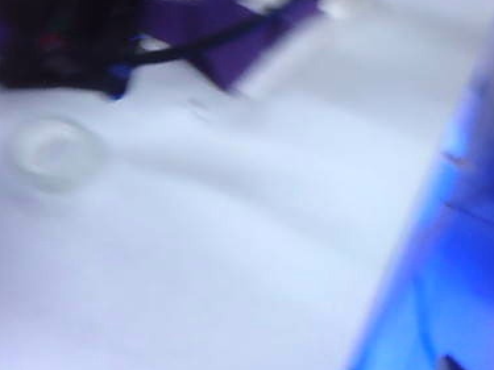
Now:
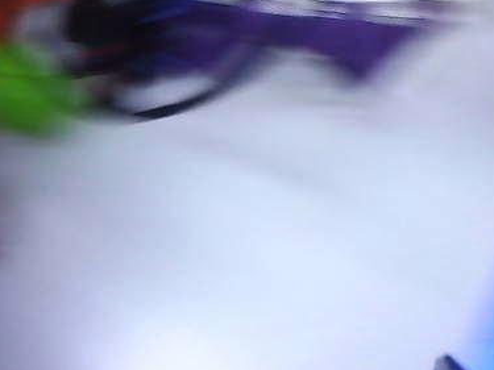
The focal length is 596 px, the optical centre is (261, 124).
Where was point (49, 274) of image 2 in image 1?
out of view
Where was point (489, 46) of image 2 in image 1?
[349, 39]
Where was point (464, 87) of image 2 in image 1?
[324, 83]
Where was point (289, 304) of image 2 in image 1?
[113, 353]
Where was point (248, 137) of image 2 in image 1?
[69, 143]
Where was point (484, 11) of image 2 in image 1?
[343, 1]
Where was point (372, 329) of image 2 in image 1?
out of view
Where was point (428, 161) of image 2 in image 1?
[285, 166]
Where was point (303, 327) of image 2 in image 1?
out of view
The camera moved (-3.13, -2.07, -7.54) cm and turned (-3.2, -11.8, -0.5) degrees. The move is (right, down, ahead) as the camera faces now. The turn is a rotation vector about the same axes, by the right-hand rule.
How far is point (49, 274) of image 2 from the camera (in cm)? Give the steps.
Same point in image 1: out of view, so can't triangulate
Depth by eye ≈ 46.1 cm
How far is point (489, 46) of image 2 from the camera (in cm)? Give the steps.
Same point in image 1: (349, 39)
Lens distortion: small
Corrected for the turn = (349, 39) rotated by (3.2, 11.8, 0.5) degrees = (483, 0)
Shift in y = 0 - 46 = -46 px
Pixels from centre = 0 - 124 = -124 px
Depth = (focal length * move down - pixels from centre * move ahead) / shift = (596 * (-2.07) - (-124) * (-7.54)) / (-46) = (-1233.72 - 934.96) / (-46) = -2168.68 / (-46) = 47.1 cm
